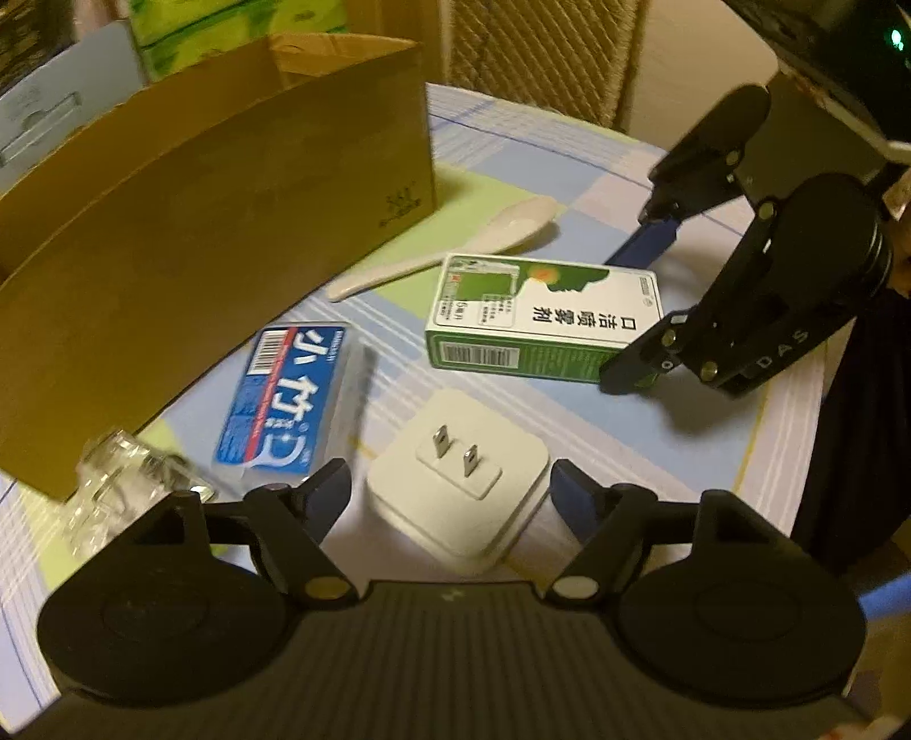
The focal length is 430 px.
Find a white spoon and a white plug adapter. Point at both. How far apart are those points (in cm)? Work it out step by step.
White spoon: pixel (513, 226), depth ≈ 27.6 cm
White plug adapter: pixel (458, 495), depth ≈ 18.2 cm
Difference across the image ≈ 15.6 cm
Depth difference = 27.6 − 18.2 = 9.4 cm
Total distance = √(difference across the image² + depth difference²) = √(15.6² + 9.4²) = 18.2 cm
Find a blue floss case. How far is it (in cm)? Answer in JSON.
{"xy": [282, 401], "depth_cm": 17.9}
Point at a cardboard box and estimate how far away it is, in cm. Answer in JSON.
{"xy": [216, 227], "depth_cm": 18.2}
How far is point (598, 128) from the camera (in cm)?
40.0
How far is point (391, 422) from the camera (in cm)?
21.2
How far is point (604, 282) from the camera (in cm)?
21.2
